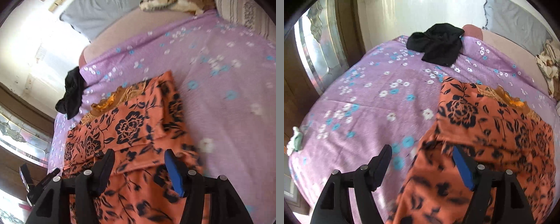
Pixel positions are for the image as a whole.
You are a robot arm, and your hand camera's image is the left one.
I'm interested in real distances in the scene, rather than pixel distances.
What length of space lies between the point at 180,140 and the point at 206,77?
14.7 centimetres

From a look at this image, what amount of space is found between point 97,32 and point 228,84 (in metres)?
0.684

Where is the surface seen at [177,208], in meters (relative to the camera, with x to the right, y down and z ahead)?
(0.054, 0.129, 0.103)

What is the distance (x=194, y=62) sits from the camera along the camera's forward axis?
9.30 inches

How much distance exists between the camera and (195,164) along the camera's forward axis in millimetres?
125

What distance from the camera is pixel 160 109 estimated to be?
0.193 m

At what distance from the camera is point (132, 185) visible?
0.513ft

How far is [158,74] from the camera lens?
0.968 ft

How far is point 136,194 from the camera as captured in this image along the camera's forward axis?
0.139m

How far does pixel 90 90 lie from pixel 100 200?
19.91 inches

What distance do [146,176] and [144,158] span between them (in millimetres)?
31

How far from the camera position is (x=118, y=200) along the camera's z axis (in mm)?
152

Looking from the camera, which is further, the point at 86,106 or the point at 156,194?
the point at 86,106

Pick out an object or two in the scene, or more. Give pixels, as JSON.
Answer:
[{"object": "striped pillow", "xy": [245, 12]}, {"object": "grey pillow", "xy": [99, 9]}]

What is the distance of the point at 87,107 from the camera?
476mm

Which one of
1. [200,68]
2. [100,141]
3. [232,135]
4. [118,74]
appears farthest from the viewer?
[118,74]

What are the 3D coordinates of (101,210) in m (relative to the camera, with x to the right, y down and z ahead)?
(-0.073, 0.192, 0.147)

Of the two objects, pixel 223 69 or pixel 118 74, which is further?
pixel 118 74
